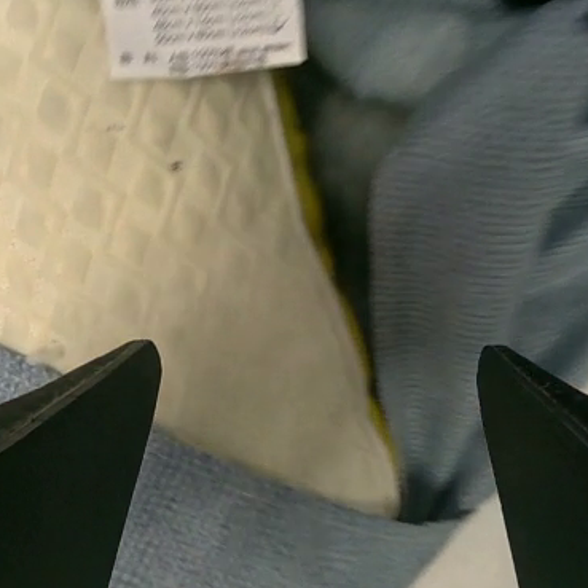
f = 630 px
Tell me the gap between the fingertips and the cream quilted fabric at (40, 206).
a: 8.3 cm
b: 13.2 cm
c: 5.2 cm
a
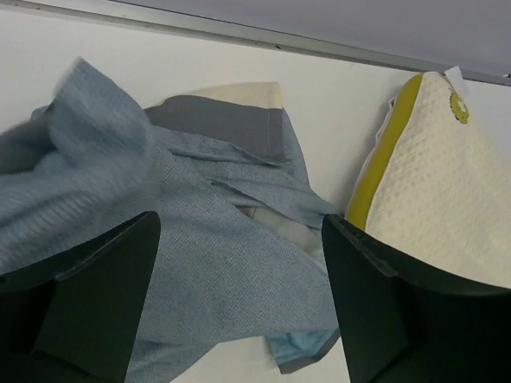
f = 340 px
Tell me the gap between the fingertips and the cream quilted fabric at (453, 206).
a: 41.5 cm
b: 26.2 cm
a
